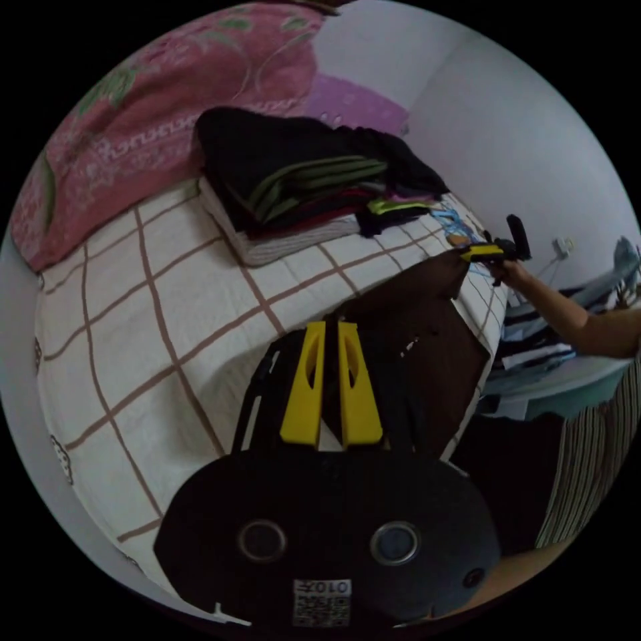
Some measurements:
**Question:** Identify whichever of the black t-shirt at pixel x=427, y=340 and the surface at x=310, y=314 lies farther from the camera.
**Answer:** The black t-shirt at pixel x=427, y=340.

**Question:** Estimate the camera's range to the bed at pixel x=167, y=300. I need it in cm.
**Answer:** 31.5 cm.

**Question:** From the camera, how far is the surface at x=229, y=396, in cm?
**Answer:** 29.4 cm.

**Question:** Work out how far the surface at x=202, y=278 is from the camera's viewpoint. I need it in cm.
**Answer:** 35.8 cm.

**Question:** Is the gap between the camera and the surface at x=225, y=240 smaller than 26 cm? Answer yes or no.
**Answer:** No.

